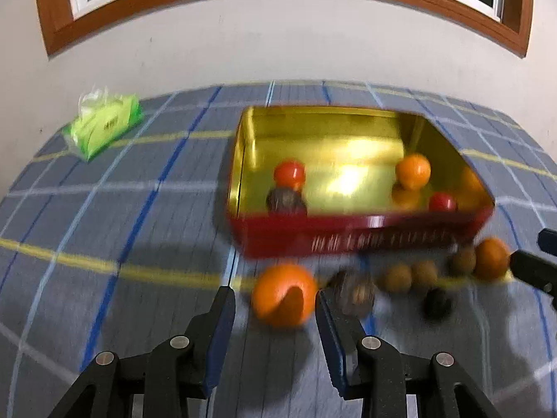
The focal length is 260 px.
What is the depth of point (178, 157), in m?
0.300
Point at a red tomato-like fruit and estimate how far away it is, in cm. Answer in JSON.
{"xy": [442, 201], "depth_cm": 20.3}
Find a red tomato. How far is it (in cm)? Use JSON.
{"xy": [289, 173], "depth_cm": 23.0}
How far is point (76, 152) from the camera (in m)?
0.321
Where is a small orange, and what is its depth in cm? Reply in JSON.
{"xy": [414, 169], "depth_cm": 22.8}
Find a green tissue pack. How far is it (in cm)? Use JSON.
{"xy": [104, 117], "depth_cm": 31.7}
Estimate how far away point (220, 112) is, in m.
0.380
